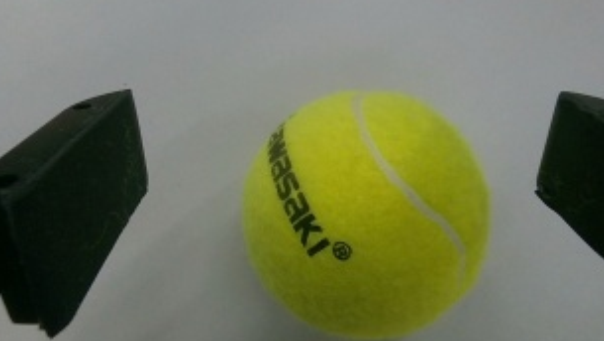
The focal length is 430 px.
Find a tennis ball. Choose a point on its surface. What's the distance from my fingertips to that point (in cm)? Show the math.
Where the fingertips would meet: at (333, 128), depth ≈ 10.8 cm
Tennis ball: at (365, 215), depth ≈ 8.8 cm
Forward = object depth - fingertip depth = 8.8 - 10.8 = -2.0 cm
Right of the fingertips ≈ 0.6 cm
Down from the fingertips ≈ 1.9 cm
Distance = √(forward² + right² + down²) = √((-2.0)² + 0.6² + 1.9²) = 2.8 cm
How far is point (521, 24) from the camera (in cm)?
17.9
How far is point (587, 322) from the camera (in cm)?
14.8
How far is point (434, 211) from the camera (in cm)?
9.0
